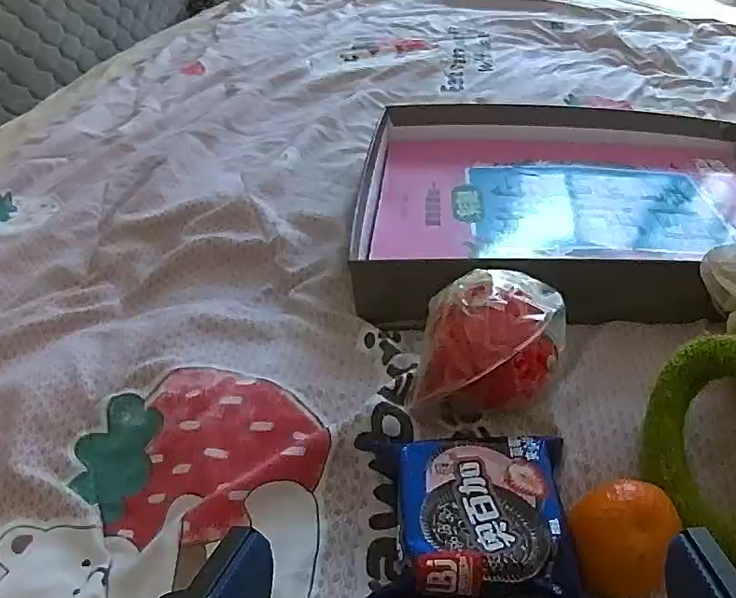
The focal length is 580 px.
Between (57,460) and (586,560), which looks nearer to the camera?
(586,560)

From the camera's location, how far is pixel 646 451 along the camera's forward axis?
0.184m

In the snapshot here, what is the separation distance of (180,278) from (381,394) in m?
0.160

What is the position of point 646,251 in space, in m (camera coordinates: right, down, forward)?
(0.156, -0.031, 0.299)

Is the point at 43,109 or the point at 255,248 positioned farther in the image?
the point at 43,109

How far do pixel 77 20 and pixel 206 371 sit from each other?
89.0 cm

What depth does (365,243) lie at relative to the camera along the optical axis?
312 mm

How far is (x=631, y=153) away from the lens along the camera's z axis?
40.9 centimetres

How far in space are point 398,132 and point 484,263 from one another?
0.229 metres

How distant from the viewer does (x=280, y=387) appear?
0.744ft

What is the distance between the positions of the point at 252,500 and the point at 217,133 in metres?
0.353

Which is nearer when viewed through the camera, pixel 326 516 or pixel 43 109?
pixel 326 516

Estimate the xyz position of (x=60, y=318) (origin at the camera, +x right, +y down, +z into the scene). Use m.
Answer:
(-0.171, 0.005, 0.286)

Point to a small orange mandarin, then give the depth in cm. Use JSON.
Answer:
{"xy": [624, 535], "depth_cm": 15.2}

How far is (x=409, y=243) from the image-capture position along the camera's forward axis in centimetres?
32.2

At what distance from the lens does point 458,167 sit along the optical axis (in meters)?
0.403

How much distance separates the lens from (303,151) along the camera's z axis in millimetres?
424

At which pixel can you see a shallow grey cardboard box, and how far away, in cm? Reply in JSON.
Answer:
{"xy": [515, 288], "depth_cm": 20.8}

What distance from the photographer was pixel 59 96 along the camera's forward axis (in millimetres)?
688

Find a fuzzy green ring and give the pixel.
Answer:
[726,448]
